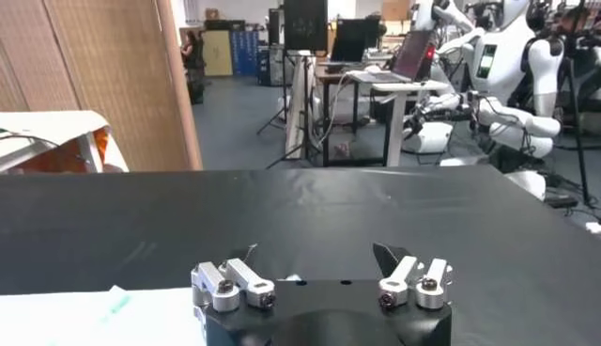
**Please tell me the depth of the surface at <541, 55> as seen from the camera. (in centimeters) Reply in plain English.**
In camera coordinates, the surface at <541, 55> has a depth of 134.0 centimetres.

**Please tell me the depth of the surface at <419, 86> as seen from the camera. (in centimeters) Reply in plain English.**
In camera coordinates, the surface at <419, 86> has a depth of 142.4 centimetres.

**Please tell me the depth of the surface at <213, 200> as seen from the camera. (in centimeters) Reply in plain English.**
In camera coordinates, the surface at <213, 200> has a depth of 52.3 centimetres.

